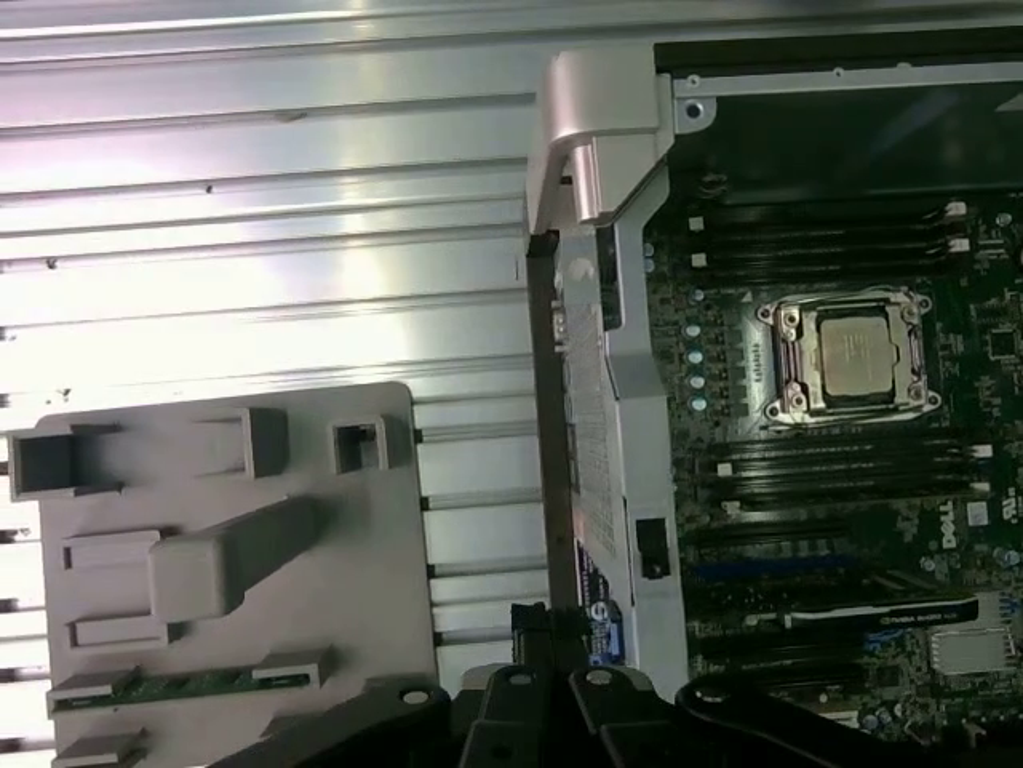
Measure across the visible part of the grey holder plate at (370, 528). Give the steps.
Physical size ≈ 21.7 cm
Edge pixels: (46, 598), (426, 560)
Size in the image = √((426 − 46)² + (598 − 560)²) = 382 px
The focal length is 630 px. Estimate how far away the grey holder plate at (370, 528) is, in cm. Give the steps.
Depth = focal length × physical size / size in the image = 630 × 21.7 / 382 = 35.8 cm
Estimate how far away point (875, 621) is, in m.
0.287
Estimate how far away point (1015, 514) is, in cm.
36.1
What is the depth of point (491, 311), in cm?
37.6
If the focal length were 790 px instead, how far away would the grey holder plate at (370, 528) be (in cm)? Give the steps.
Depth = focal length × physical size / size in the image = 790 × 21.7 / 382 = 44.9 cm
